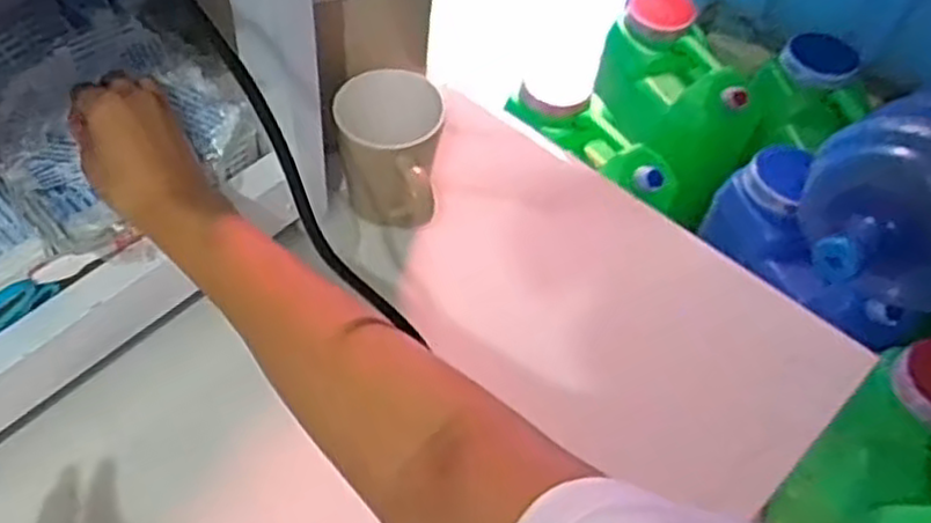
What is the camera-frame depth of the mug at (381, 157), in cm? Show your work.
Opposite edges: (388, 68), (387, 227)
Real span across the view ≈ 11.7 cm
Span in pixels = √((388 - 387)² + (227 - 68)²) = 159 px
Focal length ≈ 840 px
Depth = focal length × real span / span in pixels = 840 × 11.7 / 159 = 61.8 cm
